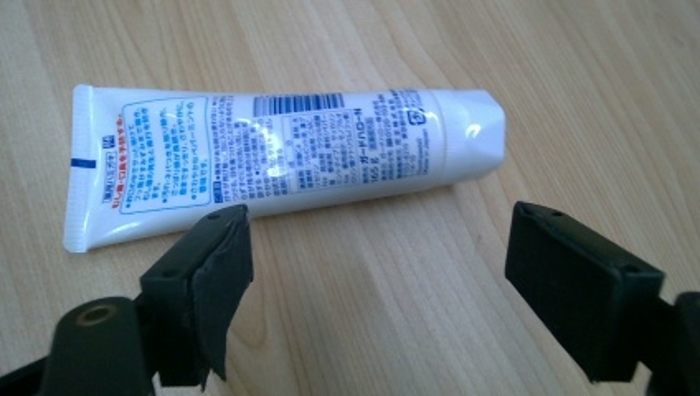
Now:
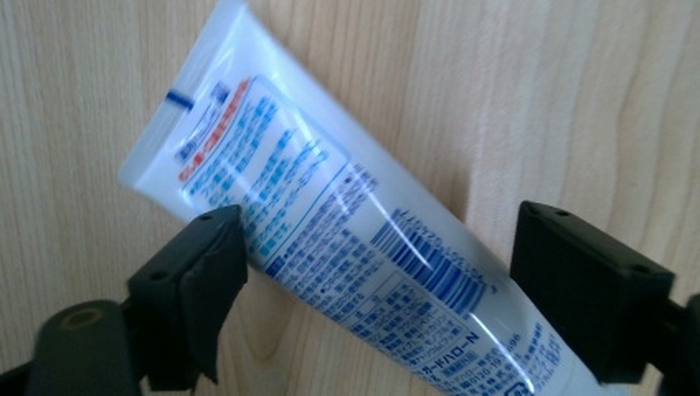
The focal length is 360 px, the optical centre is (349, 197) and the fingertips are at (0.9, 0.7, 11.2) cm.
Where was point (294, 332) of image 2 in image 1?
[274, 301]
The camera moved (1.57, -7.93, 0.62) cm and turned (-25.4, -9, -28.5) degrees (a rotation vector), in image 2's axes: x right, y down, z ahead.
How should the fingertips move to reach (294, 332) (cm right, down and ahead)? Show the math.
Same point in image 1: (274, 301)
Lens distortion: small
With the camera's turn undone = (274, 301) rotated by (25.4, 9, 28.5) degrees = (330, 111)
Disparity in y = 111 - 332 = -221 px
Pixels from centre = 111 - 197 = -86 px
Depth = (focal length * move down - pixels from centre * move ahead) / disparity = (360 * (-7.93) - (-86) * 0.62) / (-221) = (-2854.8 - (-53.32)) / (-221) = -2801.48 / (-221) = 12.7 cm
Right of the camera = (x - centre x) * depth / focal length = (294 - 349) * 12.7 / 360 = -1.9 cm
Down from the camera = (y - centre y) * depth / focal length = (332 - 197) * 12.7 / 360 = 4.8 cm
From the fingertips = (right, down, depth) - fingertips = (-1.9, 4.8, 12.7) - (0.9, 0.7, 11.2) = (-2.8, 4.1, 1.5) cm
If I closed now, would that point be between the fingertips? no
